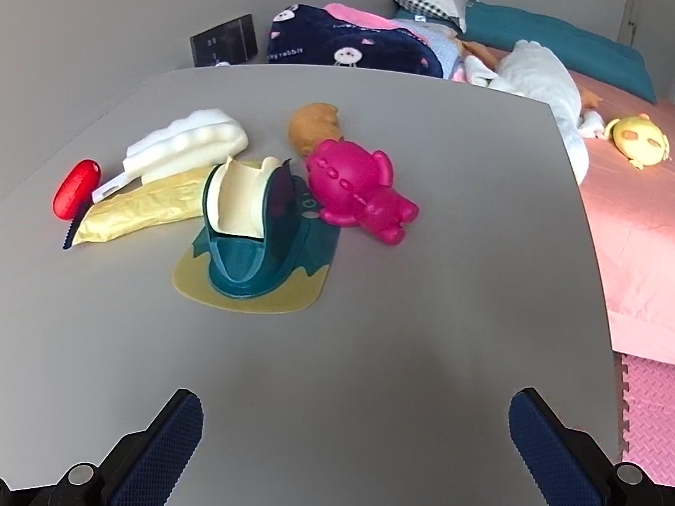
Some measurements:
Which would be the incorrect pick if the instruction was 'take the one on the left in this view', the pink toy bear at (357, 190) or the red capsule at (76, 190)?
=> the pink toy bear
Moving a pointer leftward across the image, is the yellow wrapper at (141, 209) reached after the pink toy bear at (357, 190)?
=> yes
